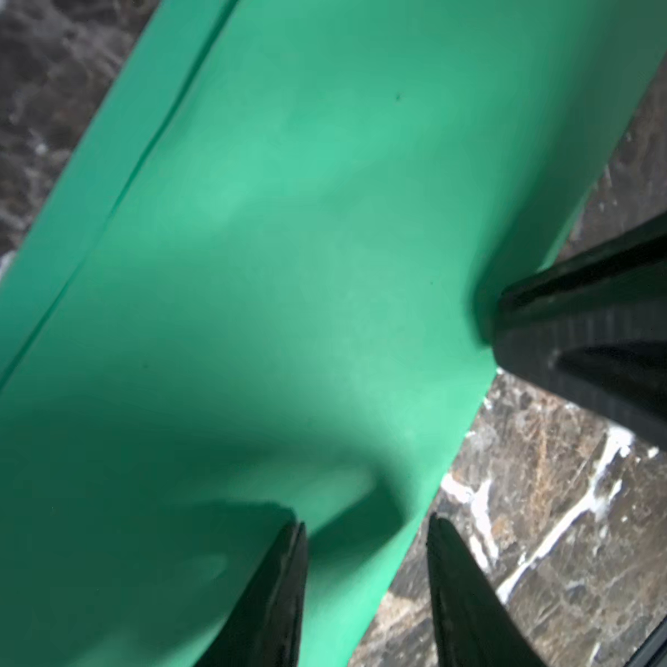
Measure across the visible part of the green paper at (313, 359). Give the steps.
True span ≈ 10.9 cm
Edge pixels: (40, 218), (462, 436)
Span in the image = √((462 - 40)² + (436 - 218)²) = 475 px
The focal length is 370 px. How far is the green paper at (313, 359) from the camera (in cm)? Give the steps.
Distance from the camera = focal length × true span / span in the image = 370 × 10.9 / 475 = 8.5 cm
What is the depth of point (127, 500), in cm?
7.8
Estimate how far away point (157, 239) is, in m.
0.072
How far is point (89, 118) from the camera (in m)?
0.067
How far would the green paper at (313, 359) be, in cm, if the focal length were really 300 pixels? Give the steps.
Distance from the camera = focal length × true span / span in the image = 300 × 10.9 / 475 = 6.9 cm
